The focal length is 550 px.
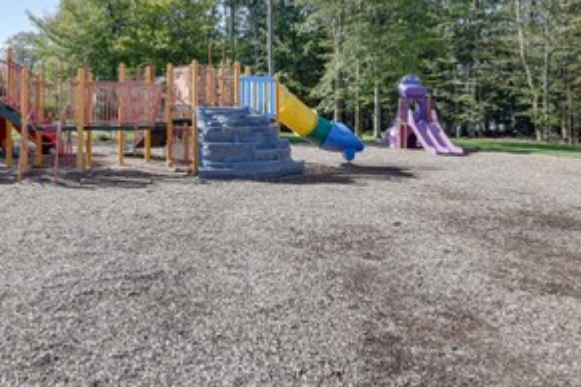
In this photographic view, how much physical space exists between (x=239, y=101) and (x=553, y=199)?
6.44 m

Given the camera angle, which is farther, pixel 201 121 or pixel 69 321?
pixel 201 121

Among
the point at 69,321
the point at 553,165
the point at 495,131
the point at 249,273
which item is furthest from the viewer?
the point at 495,131

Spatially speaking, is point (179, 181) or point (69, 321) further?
point (179, 181)

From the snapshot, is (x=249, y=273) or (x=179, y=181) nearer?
(x=249, y=273)

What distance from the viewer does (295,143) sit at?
21.5 m

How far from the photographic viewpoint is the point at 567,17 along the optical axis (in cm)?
2467

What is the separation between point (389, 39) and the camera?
22.8 metres

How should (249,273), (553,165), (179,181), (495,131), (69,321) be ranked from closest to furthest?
(69,321), (249,273), (179,181), (553,165), (495,131)

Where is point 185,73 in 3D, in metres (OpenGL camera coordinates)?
(-2.52, 2.87, -12.54)

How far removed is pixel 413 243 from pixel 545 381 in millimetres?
2913

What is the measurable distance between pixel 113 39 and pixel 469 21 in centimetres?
1787

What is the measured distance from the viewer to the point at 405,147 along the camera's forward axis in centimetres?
1968

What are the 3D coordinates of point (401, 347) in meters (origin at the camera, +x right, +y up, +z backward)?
(0.61, -0.89, -3.71)

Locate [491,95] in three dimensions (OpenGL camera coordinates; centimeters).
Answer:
(978, 525, -3020)

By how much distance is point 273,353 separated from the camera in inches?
135

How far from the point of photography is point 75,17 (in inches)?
861

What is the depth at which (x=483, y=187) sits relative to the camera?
36.4 feet

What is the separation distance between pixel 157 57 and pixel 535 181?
15982 millimetres

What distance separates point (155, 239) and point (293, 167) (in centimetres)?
626

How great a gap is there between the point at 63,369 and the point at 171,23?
22376 mm

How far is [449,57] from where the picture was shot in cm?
2909

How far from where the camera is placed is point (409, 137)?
1977 cm
